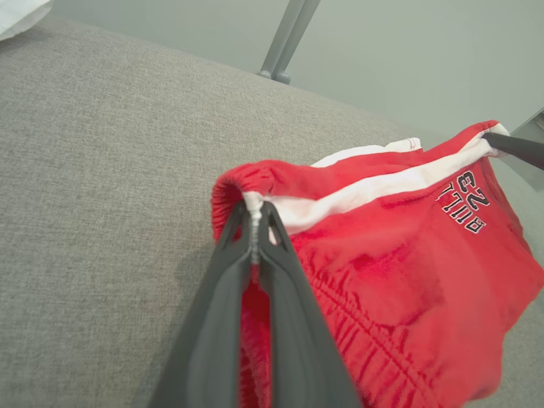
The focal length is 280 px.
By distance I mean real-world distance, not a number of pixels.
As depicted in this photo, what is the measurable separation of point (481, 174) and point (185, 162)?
27.5cm

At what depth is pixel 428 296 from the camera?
0.528ft

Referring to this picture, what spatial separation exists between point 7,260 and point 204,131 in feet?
0.443

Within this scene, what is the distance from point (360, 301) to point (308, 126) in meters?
0.179

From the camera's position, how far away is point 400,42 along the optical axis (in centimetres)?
64.2

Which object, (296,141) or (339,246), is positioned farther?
(296,141)

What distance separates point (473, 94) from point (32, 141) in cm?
103.5

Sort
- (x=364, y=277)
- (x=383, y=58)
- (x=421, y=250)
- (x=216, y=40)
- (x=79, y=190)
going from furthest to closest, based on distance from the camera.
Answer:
1. (x=383, y=58)
2. (x=216, y=40)
3. (x=421, y=250)
4. (x=364, y=277)
5. (x=79, y=190)

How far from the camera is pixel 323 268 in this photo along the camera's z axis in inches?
5.42

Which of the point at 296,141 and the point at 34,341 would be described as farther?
the point at 296,141

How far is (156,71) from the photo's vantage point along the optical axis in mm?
220

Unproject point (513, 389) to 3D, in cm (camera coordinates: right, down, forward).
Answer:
(15.4, 11.9, 18.3)

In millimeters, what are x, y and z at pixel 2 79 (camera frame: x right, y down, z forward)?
(-165, -77, 147)

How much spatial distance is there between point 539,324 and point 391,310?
19.1cm

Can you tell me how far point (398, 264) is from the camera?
0.168 m

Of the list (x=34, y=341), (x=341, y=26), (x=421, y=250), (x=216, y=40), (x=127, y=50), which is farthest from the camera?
(x=341, y=26)

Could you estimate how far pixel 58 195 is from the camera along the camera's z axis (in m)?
0.123

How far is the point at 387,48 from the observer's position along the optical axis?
2.123 ft

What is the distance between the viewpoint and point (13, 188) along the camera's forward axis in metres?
0.115

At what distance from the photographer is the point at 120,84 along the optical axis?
18.9 centimetres

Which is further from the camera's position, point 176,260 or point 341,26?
point 341,26

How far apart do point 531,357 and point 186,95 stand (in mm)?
325

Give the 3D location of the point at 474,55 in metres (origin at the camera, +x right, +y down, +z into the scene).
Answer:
(0.517, -0.379, 0.718)
